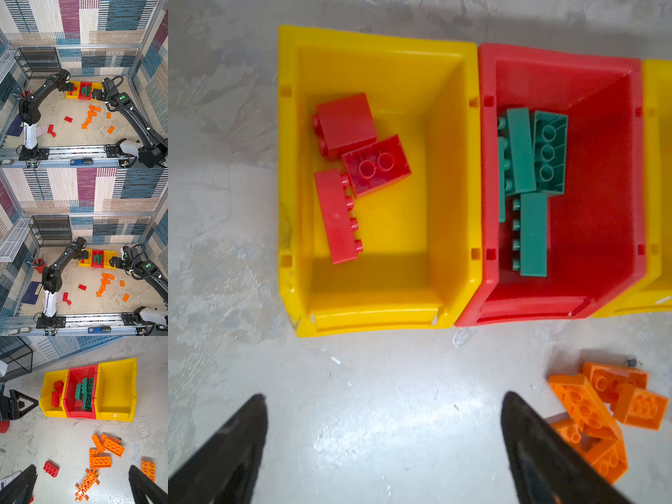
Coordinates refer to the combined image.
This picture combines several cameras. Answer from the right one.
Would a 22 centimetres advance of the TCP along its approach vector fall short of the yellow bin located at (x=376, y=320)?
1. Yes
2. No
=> 2.
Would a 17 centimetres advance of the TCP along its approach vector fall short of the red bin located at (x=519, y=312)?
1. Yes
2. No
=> 2.
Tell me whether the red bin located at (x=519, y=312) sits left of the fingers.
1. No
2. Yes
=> 1.
